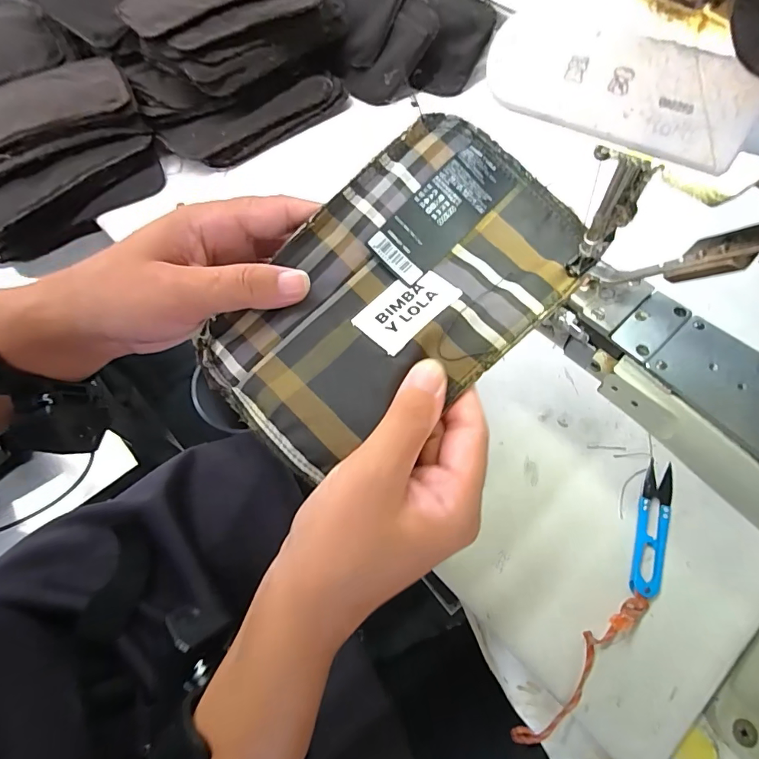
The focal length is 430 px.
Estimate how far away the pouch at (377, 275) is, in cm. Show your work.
Endpoints: (254, 431), (526, 171)
Actual size ≈ 19.8 cm
Size in pixels = √((526 - 254)² + (431 - 171)²) = 376 px
Depth = focal length · actual size / size in pixels = 430 · 19.8 / 376 = 22.6 cm
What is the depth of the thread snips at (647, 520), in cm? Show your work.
Endpoints: (653, 460), (636, 595)
Actual size ≈ 9.7 cm
Size in pixels = √((653 - 636)² + (595 - 460)²) = 136 px
Depth = focal length · actual size / size in pixels = 430 · 9.7 / 136 = 30.7 cm
